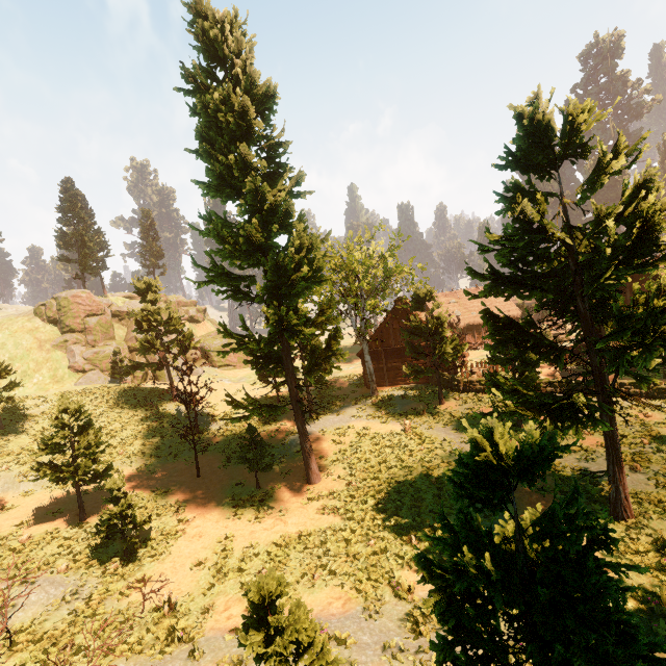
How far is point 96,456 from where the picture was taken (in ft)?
53.4

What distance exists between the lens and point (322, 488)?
17.9 metres

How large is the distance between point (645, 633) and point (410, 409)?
17.0 meters

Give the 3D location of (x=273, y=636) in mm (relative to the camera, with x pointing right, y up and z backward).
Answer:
(-1120, -5679, -6234)

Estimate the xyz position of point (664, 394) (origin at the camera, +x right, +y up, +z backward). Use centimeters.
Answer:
(1972, -368, -1981)

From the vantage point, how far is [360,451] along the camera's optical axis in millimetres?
20219

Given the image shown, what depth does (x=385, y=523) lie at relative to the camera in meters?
14.3

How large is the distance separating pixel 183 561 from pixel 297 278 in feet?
42.5

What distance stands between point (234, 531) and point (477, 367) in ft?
74.7

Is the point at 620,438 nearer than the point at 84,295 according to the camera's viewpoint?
Yes

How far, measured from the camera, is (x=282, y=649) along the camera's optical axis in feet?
19.3

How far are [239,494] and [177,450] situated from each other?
797 centimetres

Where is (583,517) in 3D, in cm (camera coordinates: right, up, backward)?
(287, -212, -382)

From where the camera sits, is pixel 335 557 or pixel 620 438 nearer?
pixel 335 557

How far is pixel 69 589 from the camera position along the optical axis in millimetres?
12258

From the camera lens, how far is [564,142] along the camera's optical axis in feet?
34.3

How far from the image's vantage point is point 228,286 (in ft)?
61.0

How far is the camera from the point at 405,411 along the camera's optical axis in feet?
80.0

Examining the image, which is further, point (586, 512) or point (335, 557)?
point (335, 557)

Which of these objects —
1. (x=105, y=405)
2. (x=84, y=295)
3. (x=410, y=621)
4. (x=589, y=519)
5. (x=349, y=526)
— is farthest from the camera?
(x=84, y=295)

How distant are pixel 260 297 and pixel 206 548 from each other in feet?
37.3

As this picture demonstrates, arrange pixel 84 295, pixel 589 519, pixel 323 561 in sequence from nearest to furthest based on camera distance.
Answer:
1. pixel 589 519
2. pixel 323 561
3. pixel 84 295

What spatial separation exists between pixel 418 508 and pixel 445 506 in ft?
3.80
